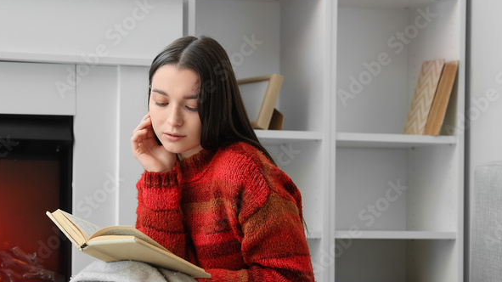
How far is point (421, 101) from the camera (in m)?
2.60
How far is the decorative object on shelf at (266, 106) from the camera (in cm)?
249.0
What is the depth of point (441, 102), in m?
2.54
